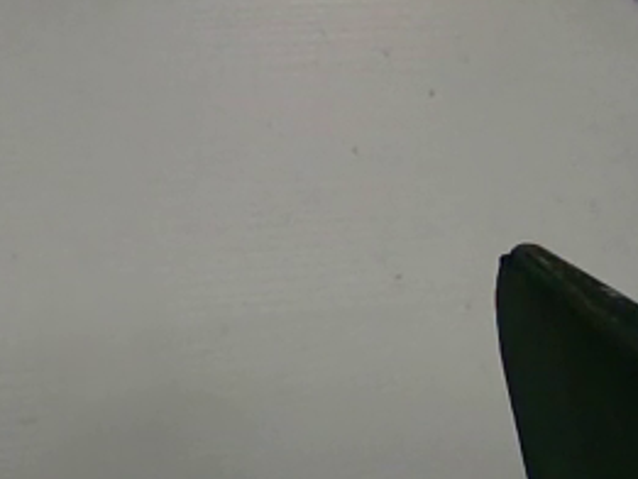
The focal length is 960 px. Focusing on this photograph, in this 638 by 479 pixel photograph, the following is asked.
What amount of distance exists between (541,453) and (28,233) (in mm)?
229

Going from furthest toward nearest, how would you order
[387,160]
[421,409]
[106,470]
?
[421,409] > [387,160] > [106,470]

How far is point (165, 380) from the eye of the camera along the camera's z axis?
13.73 inches

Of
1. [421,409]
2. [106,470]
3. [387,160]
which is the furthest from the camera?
[421,409]

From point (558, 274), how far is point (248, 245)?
0.762 ft

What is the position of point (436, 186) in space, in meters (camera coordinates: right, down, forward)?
(0.046, -0.021, 0.382)

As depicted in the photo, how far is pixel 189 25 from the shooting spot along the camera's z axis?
1.081 feet

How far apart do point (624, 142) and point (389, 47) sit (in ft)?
0.395

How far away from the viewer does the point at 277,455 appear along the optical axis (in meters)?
0.373

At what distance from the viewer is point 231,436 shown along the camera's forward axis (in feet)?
1.192

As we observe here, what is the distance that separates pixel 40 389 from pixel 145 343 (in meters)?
0.040

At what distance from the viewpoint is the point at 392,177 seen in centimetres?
37.3

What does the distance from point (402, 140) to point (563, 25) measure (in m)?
0.087

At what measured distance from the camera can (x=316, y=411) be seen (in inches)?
14.82

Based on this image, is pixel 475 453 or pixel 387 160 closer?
pixel 387 160

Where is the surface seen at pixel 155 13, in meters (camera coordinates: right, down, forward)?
(-0.057, -0.079, 0.324)

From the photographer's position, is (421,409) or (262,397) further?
(421,409)

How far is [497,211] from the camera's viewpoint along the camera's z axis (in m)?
0.395

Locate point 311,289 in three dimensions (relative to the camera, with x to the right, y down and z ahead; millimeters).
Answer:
(-3, 18, 367)

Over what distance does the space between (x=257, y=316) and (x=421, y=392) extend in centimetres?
8.0

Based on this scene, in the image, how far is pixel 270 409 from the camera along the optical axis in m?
0.368

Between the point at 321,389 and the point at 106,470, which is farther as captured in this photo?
the point at 321,389

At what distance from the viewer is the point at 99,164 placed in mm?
325
